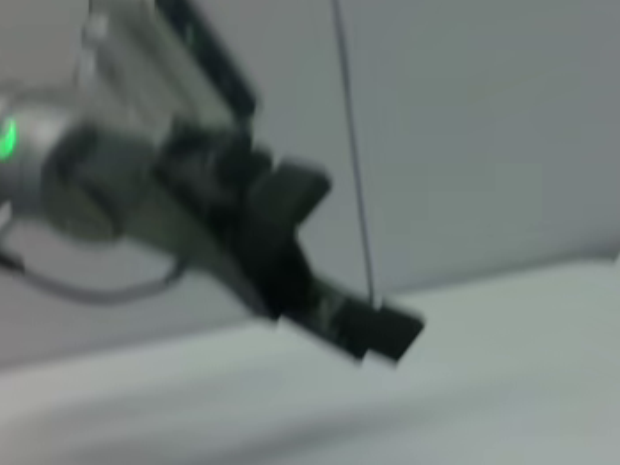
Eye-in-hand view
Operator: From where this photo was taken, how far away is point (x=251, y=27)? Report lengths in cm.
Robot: 81.1 cm
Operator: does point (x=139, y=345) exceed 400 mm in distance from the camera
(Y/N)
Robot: Y
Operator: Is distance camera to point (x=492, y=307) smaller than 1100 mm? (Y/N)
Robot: Y
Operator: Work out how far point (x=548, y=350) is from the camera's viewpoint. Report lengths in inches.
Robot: 28.0 in
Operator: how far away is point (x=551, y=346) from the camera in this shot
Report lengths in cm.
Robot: 71.4 cm
